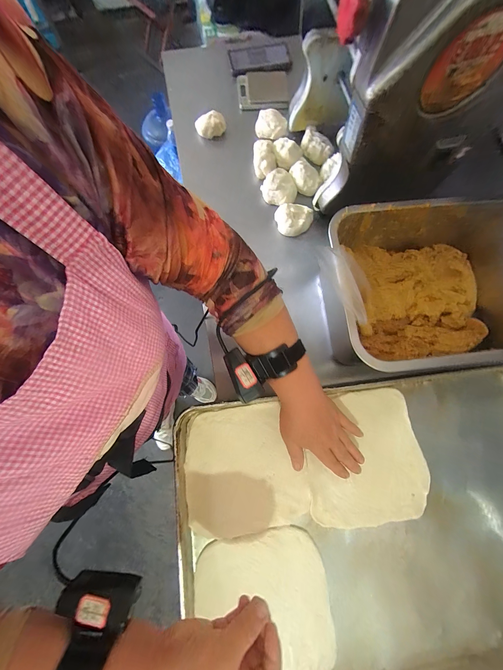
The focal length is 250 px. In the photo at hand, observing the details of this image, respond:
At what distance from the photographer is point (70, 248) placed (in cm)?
16.2

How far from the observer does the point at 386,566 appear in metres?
0.36

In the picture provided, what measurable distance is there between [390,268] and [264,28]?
34.55 inches

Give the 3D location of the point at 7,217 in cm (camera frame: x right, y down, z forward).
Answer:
(-13.6, -6.6, 13.7)

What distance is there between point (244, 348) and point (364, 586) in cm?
39.0

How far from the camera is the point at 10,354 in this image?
0.512ft

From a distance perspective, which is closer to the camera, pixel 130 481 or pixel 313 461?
pixel 313 461

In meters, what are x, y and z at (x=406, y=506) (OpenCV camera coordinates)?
(0.238, 0.264, 0.378)

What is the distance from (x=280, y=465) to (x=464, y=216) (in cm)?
53.5

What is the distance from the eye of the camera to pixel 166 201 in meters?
0.21

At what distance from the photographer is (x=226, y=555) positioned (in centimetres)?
35.8

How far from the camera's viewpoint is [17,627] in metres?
0.22

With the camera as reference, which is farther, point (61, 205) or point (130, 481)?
point (130, 481)

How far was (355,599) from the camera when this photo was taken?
35.5 cm

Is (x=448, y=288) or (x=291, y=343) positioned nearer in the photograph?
(x=291, y=343)

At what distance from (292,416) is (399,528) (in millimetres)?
263

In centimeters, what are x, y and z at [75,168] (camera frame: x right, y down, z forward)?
(-10.8, -10.3, 15.1)

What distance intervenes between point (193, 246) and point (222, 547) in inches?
16.39

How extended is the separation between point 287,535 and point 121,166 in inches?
19.26

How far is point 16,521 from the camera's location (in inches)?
7.29

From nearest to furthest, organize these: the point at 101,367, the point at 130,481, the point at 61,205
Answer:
the point at 61,205, the point at 101,367, the point at 130,481

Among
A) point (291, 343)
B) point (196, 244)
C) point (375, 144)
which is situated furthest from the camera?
point (375, 144)

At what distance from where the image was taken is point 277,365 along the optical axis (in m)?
0.31
